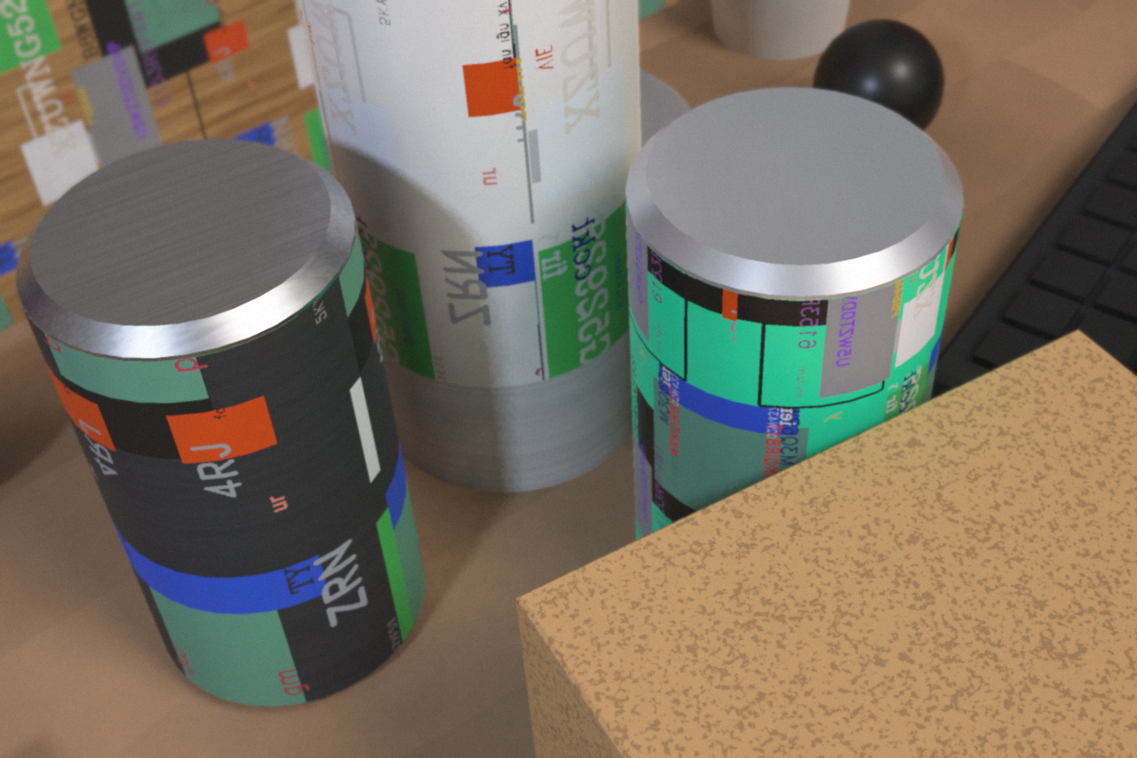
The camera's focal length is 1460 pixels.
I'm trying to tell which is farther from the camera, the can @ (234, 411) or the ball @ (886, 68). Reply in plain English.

The ball, it's more distant.

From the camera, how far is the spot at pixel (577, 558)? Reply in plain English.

Its depth is about 0.374 m.

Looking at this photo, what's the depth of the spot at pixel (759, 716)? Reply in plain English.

Looks like 0.238 m.

